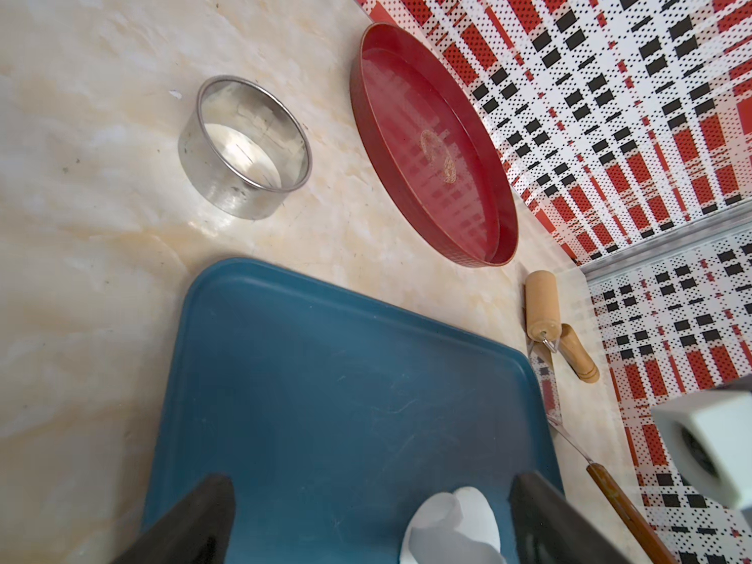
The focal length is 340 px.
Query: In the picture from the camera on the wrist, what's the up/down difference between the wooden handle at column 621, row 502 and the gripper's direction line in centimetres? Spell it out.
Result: Twenty-two centimetres down
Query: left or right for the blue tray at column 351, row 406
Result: Left
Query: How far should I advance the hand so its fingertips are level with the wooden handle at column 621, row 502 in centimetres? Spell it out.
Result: Fifteen centimetres
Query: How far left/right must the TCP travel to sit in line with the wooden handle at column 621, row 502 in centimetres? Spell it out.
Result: Twenty-four centimetres right
